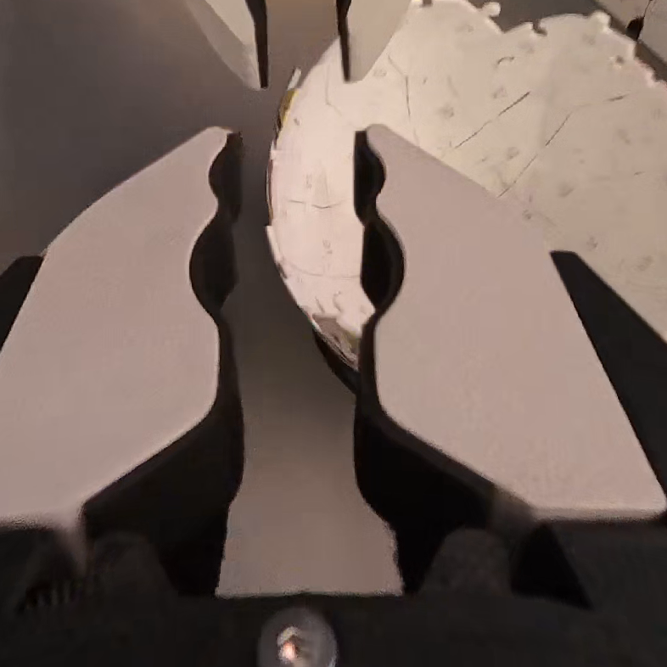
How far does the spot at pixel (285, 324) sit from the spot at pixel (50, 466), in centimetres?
Approx. 19.0 cm.
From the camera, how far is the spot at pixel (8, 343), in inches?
Approx. 3.2 in.
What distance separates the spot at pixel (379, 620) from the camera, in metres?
Approx. 0.059 m.
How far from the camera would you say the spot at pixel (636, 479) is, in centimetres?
Approx. 7.2 cm.
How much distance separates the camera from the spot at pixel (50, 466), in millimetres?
Approx. 71 mm.
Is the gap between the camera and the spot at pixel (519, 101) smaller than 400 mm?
Yes.
